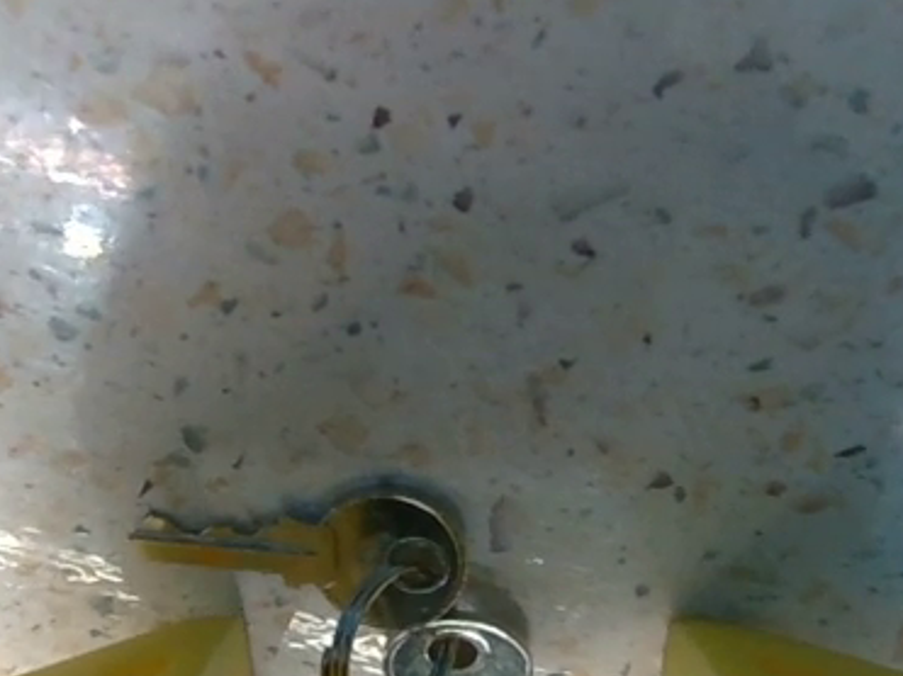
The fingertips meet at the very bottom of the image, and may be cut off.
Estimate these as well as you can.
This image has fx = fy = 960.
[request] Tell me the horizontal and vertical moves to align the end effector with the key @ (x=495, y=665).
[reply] Right 0.4 centimeters, down 0.0 centimeters
